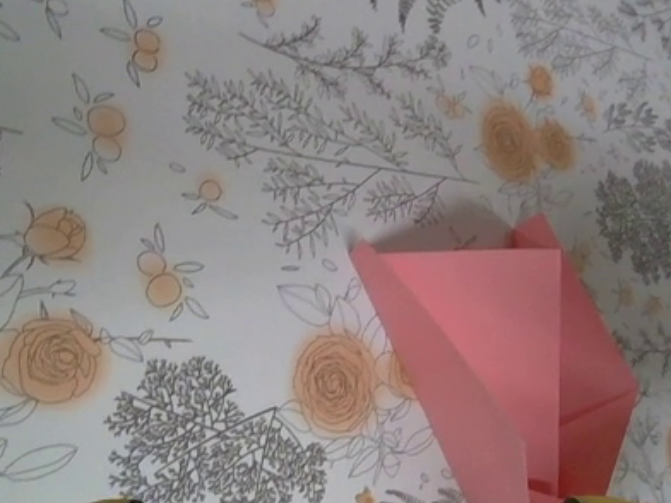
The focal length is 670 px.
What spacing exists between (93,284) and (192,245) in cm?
3.8

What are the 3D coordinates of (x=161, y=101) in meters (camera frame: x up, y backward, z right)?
(0.054, -0.246, -0.063)

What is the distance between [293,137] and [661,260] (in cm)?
27.8

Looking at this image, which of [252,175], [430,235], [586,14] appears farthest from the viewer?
[586,14]

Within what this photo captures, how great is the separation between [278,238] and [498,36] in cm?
19.7

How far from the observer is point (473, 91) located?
0.352 meters

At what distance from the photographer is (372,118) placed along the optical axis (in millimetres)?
305

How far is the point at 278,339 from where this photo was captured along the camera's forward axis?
0.252 m

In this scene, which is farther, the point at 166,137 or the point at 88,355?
the point at 166,137

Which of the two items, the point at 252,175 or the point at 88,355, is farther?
the point at 252,175

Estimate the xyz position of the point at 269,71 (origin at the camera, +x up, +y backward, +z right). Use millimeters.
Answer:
(74, -278, -27)

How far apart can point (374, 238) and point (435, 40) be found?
0.392 feet

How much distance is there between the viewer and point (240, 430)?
0.235 meters

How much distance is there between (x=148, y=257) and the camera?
9.05 inches

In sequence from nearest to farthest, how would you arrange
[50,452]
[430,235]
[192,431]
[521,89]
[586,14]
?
[50,452] → [192,431] → [430,235] → [521,89] → [586,14]

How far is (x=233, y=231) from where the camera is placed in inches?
9.90

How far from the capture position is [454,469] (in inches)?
11.21

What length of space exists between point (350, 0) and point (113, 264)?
0.560 ft

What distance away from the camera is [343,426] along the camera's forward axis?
26.0 centimetres

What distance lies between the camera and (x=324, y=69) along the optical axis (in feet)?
0.968

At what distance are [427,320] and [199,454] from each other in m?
0.099

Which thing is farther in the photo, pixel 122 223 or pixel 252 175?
pixel 252 175

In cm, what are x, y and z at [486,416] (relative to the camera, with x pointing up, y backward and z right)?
(-6.4, -25.5, 5.9)
